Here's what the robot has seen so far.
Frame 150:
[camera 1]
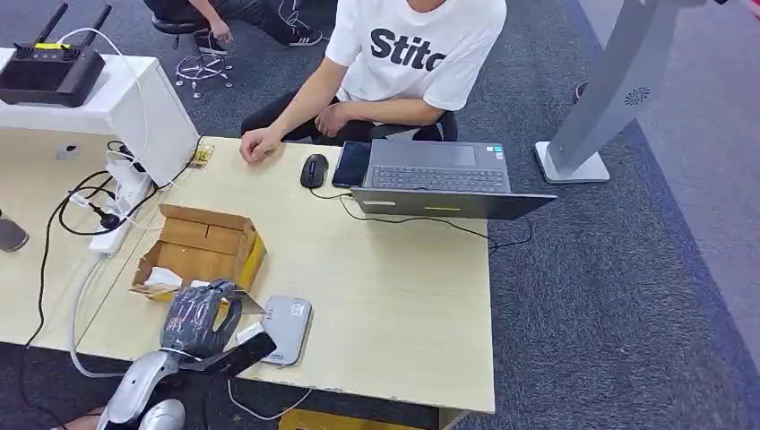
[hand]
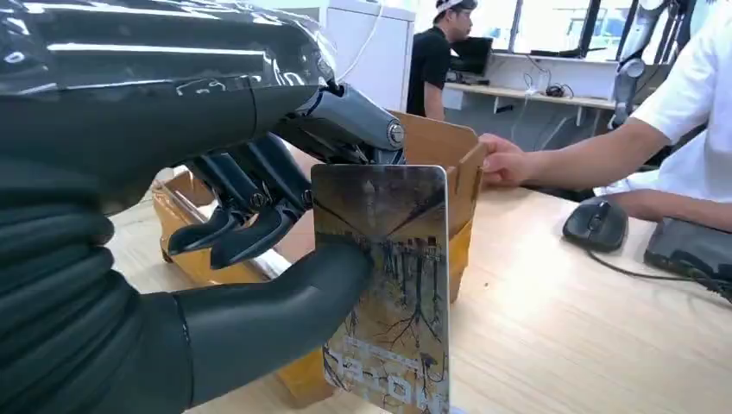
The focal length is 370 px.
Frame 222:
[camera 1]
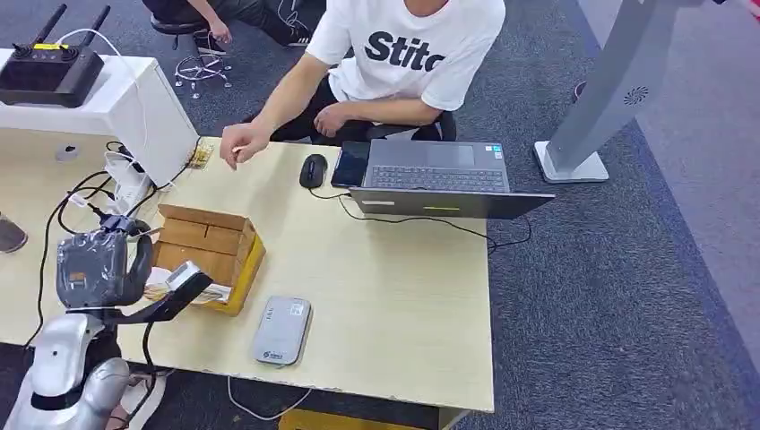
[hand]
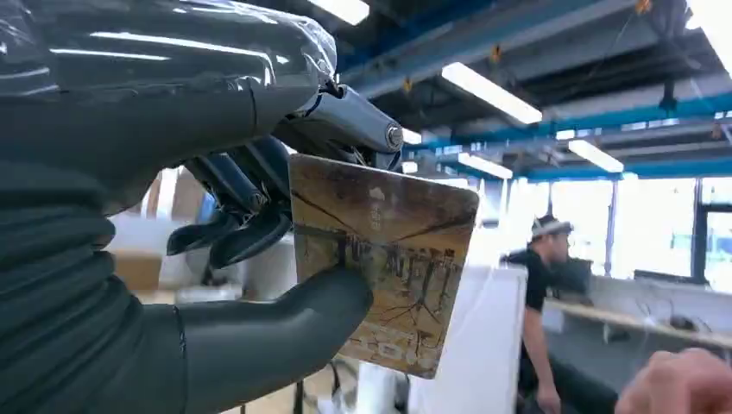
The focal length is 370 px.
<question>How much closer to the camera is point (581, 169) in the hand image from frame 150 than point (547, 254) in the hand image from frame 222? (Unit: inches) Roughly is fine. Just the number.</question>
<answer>48</answer>
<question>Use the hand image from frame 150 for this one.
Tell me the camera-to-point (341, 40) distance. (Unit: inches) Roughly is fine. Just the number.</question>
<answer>20</answer>
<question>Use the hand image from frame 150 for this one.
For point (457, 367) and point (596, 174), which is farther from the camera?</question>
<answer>point (596, 174)</answer>
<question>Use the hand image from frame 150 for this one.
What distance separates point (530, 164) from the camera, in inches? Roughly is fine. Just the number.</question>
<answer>22</answer>
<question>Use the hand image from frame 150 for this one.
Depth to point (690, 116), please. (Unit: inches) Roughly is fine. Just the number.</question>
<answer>24</answer>
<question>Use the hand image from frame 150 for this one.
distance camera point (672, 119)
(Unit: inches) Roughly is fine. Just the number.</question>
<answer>25</answer>
